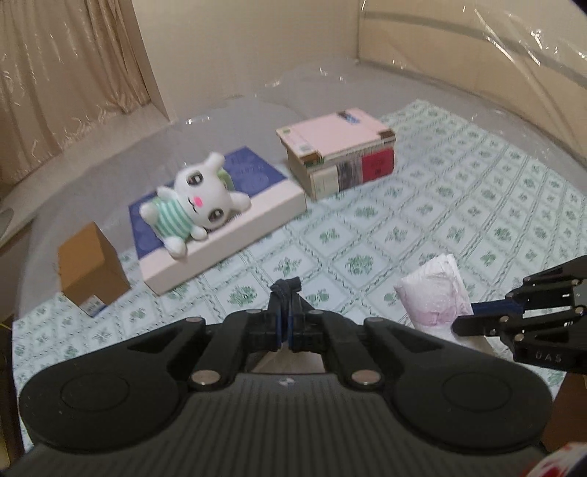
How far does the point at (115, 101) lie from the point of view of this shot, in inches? 56.2
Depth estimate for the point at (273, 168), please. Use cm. 61.1
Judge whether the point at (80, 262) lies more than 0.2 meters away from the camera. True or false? True
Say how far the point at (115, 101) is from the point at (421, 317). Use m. 2.001
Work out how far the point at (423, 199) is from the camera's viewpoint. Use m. 0.549
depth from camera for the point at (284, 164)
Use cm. 70.7
